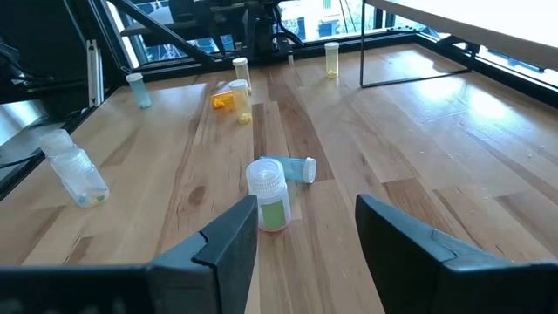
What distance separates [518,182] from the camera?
0.273 metres

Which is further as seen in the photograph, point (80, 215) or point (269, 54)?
point (269, 54)

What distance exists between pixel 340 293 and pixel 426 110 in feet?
1.030

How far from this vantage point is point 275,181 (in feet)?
0.757

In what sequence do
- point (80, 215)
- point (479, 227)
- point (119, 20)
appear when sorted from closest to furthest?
1. point (479, 227)
2. point (80, 215)
3. point (119, 20)

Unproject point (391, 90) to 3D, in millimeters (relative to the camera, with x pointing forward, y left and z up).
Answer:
(479, -182, 115)

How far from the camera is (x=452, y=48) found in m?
0.578

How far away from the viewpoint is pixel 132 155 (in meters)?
0.399

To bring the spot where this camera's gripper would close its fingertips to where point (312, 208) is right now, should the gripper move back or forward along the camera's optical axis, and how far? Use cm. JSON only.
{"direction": "forward", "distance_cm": 16.7}

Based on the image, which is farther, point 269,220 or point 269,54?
point 269,54

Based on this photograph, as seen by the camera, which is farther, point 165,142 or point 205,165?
point 165,142

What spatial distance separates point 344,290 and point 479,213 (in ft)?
0.474

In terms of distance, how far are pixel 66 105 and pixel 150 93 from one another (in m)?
0.243

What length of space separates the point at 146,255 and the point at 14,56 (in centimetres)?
70.1

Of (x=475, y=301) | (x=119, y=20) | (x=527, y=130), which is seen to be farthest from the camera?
(x=119, y=20)

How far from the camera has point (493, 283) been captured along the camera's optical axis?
0.046 m

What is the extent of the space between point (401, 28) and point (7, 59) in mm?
939

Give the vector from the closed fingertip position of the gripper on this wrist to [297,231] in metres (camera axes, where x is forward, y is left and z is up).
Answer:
(0.145, -0.002, -0.048)

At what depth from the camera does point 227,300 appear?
67mm

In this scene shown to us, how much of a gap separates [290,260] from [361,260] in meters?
0.057

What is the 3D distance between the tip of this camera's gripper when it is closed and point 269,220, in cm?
14.6

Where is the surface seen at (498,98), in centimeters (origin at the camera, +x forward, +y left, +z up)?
(41.5, -31.8, 8.8)

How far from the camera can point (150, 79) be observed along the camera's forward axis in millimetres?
668

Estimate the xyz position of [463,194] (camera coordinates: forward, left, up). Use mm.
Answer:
(268, -172, -35)

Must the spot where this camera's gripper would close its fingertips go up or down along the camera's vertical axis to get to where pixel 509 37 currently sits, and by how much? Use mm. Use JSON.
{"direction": "up", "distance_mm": 98}

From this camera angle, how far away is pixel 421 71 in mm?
536

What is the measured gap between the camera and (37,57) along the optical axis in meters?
0.642
